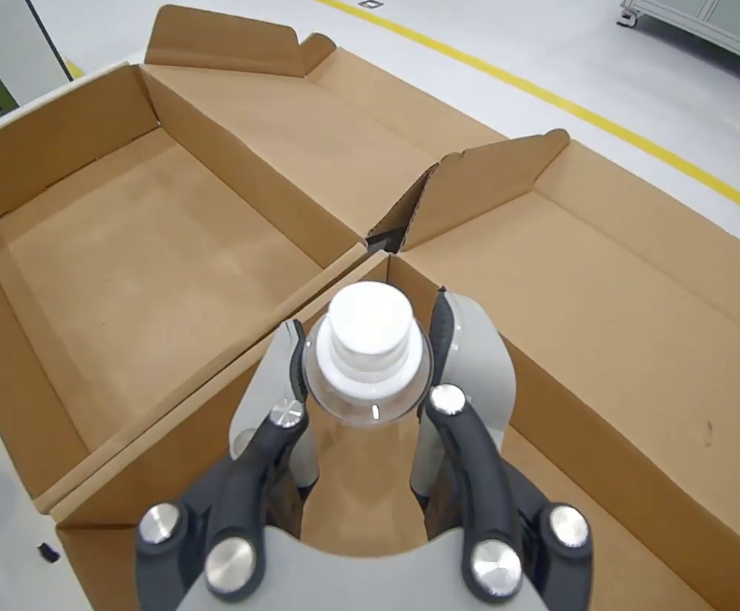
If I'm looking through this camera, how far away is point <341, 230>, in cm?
Point <341, 230> lies at roughly 23.4 cm from the camera.
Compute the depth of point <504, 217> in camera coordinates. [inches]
The z-distance from the camera to point <504, 217> is 11.1 in.
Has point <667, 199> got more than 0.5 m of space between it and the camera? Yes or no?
no
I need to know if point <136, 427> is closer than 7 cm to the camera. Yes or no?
no
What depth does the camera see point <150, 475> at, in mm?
The camera is separated from point <150, 475> by 174 mm.
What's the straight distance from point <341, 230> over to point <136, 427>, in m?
The 3D distance between point <341, 230> and point <136, 427> comes to 0.156 m.
